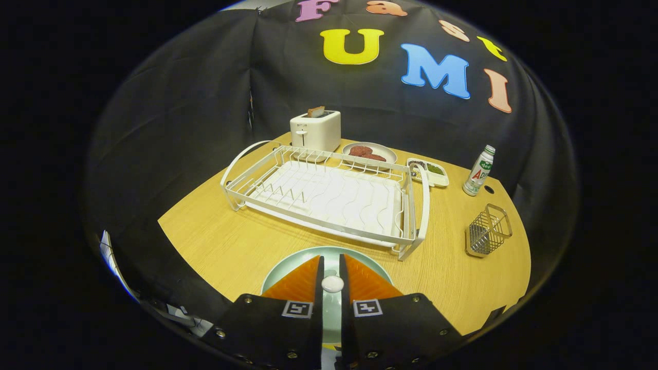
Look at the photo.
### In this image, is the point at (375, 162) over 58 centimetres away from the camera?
No

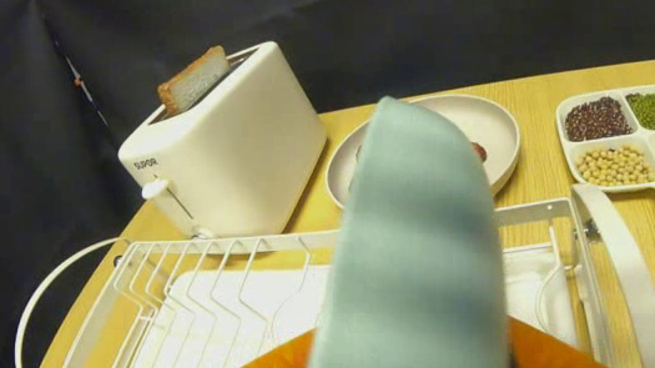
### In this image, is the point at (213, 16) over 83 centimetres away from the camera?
No

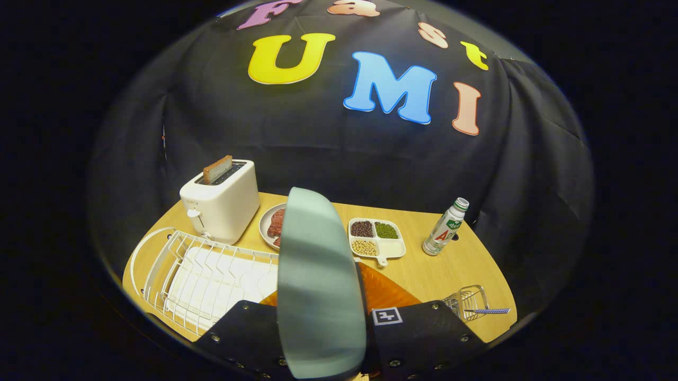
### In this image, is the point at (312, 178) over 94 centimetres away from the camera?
No

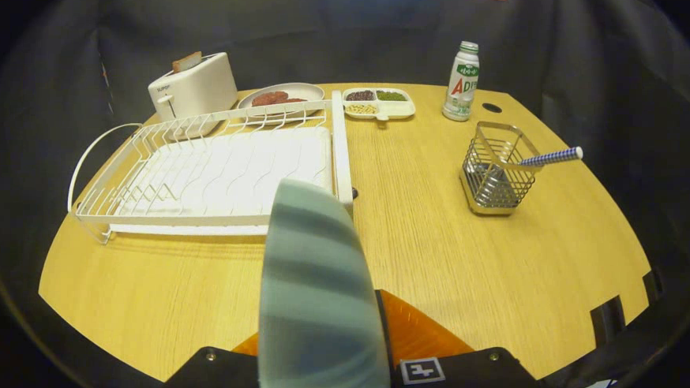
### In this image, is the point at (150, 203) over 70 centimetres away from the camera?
No

